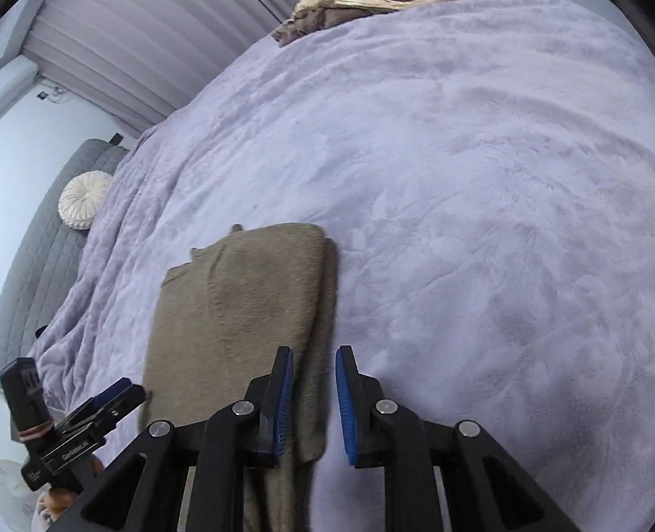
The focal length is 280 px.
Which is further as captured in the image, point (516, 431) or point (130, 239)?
point (130, 239)

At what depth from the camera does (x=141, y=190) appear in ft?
2.87

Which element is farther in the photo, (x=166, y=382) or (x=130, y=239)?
(x=130, y=239)

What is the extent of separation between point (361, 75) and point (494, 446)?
39.1cm

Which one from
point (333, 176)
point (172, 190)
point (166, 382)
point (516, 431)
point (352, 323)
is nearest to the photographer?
point (516, 431)

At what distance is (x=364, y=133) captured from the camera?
0.820 feet

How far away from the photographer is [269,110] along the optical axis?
40.2 centimetres

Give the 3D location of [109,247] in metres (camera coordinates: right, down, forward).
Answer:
(-0.766, -0.081, 0.753)

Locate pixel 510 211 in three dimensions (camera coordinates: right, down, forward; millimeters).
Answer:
(110, -35, 138)

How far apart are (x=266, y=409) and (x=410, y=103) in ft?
0.92

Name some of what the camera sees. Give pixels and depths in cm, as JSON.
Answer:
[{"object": "sweater", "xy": [239, 316], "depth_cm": 17.9}]

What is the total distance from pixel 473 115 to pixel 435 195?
0.315 ft

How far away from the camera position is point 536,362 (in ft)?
0.31

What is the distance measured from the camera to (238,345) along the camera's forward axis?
0.17 meters

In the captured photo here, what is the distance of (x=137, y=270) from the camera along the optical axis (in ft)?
1.67

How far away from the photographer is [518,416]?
3.50 inches

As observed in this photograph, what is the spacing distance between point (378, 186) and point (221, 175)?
0.32 metres

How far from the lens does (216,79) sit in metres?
1.12
